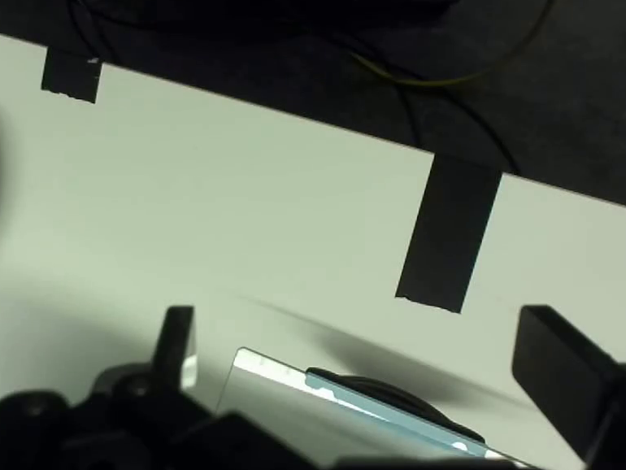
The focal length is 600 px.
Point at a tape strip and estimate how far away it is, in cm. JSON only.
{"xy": [460, 192], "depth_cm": 44.3}
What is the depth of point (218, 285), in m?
0.497
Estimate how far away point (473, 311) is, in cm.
45.7
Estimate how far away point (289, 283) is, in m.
0.484
